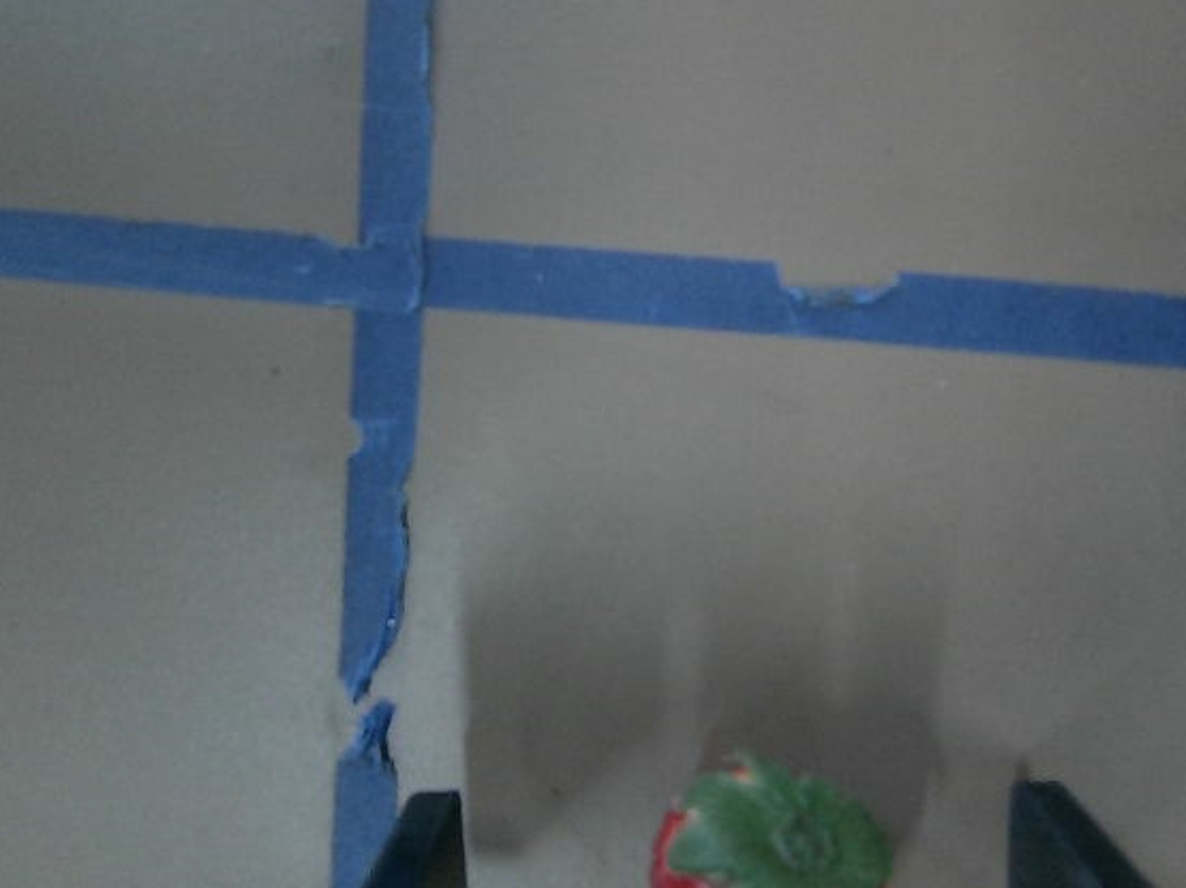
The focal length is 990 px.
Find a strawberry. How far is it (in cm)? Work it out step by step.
Location: (769, 863)
Endpoints: (654, 863), (889, 863)
Size in the image = 889 − 654 = 235 px
Real size ≈ 3.1 cm
Depth = focal length × real size / size in the image = 990 × 3.1 / 235 = 13.1 cm
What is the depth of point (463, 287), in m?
0.139
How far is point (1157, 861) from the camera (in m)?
0.142
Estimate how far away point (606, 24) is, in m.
0.133
